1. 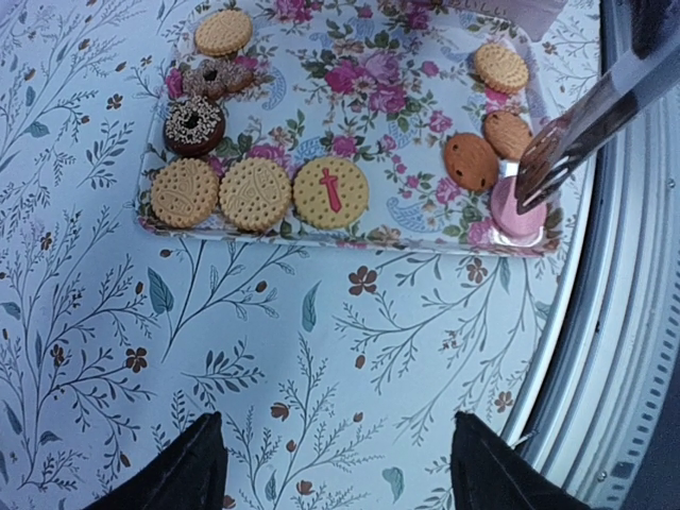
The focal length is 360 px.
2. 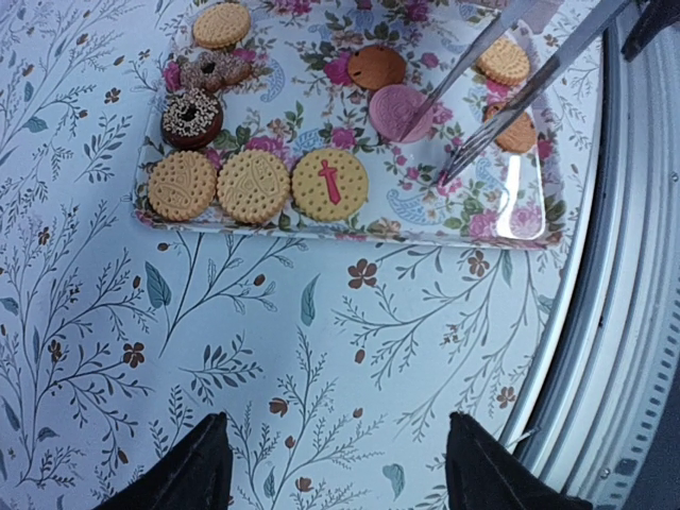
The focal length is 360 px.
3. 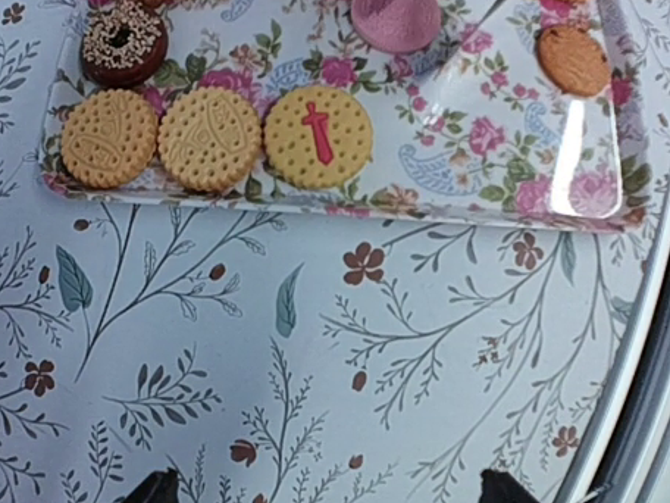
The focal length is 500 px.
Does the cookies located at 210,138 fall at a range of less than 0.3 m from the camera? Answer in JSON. {"answer": true}
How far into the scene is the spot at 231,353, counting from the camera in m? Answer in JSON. {"answer_m": 0.212}
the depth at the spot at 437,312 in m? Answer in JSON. {"answer_m": 0.217}
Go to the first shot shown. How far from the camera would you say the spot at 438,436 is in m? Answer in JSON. {"answer_m": 0.211}
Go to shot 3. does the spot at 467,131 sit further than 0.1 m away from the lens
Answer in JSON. {"answer": true}
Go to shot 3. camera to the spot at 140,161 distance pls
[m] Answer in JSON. {"answer_m": 0.208}
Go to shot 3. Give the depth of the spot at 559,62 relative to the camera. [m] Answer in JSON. {"answer_m": 0.227}
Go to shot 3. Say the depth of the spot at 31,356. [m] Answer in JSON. {"answer_m": 0.207}
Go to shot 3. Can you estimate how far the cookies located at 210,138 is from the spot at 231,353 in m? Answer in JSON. {"answer_m": 0.094}
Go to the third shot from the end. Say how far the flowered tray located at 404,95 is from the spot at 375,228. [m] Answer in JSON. {"answer_m": 0.104}
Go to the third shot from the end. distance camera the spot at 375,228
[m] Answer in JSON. {"answer_m": 0.231}
